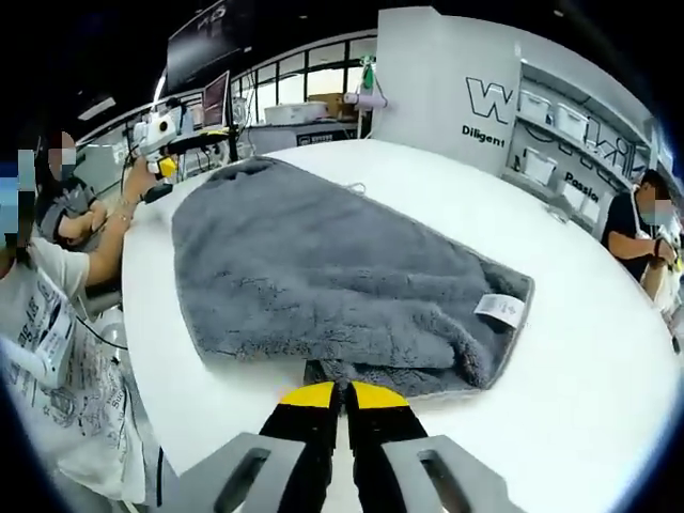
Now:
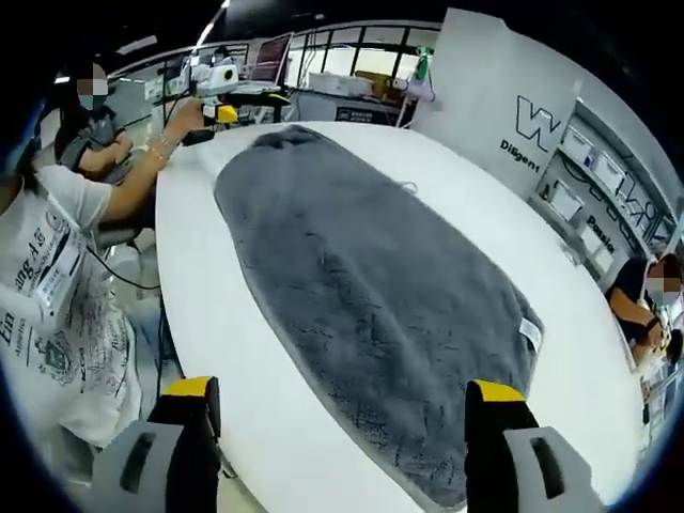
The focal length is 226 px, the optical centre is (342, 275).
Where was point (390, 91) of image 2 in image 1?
[344, 107]
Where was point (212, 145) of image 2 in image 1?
[171, 197]
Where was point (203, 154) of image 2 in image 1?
[164, 207]
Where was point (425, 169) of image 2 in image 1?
[380, 168]
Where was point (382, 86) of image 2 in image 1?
[335, 104]
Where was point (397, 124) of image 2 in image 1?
[357, 138]
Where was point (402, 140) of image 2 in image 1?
[356, 149]
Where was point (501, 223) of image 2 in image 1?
[469, 199]
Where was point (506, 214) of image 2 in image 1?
[473, 190]
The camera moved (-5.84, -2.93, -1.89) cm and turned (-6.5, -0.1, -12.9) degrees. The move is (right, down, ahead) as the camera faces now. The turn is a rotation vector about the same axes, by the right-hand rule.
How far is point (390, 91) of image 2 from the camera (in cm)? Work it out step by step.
Match in image 1: (344, 107)
Lens distortion: too large to triangulate
Depth by eye ~ 195.6 cm
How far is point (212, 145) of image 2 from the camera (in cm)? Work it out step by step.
Match in image 1: (171, 197)
Lens distortion: too large to triangulate
Depth by eye ~ 43.3 cm
